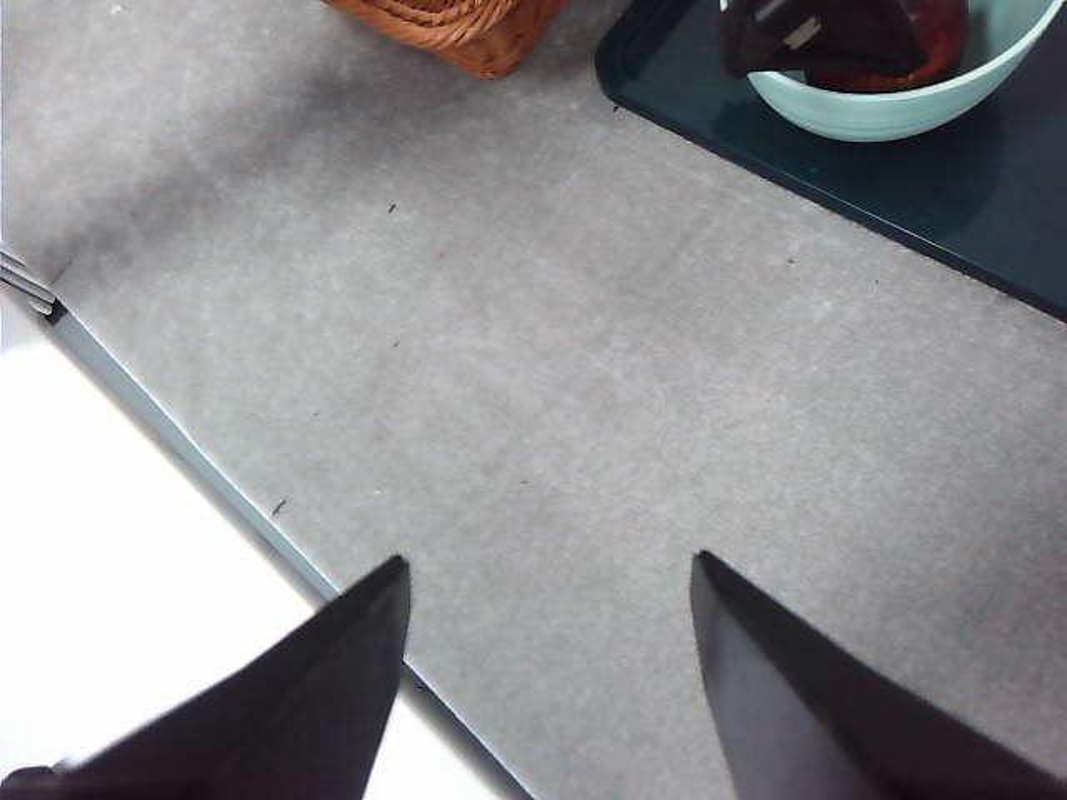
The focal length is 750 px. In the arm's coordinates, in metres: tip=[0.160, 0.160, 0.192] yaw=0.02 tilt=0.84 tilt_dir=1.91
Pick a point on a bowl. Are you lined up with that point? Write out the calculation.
Bowl: pixel (882, 109)
Where the gripper would land if lowered vertically: (701, 661)
Error right in the image ~ 0.085 m
Error up in the image ~ 0.178 m
Image right, in the arm's axes = (cos(yaw), sin(yaw)) = (cos(0.02), sin(0.02)) = (1.000, 0.020)
Image up, in the arm's axes = (-sin(yaw), cos(yaw)) = (-0.020, 1.000)
Move = error right * image right + error up * image up = 0.085 * (1.000, 0.020) + 0.178 * (-0.020, 1.000) = (0.081, 0.180) m
Goal = tip + move = (0.160, 0.160) + (0.081, 0.180) = (0.241, 0.340) m
Distance to move = sqrt(0.081**2 + 0.180**2) = 0.197 m
Lined up (within 0.02 m)? 0.197 >= 0.02, so no
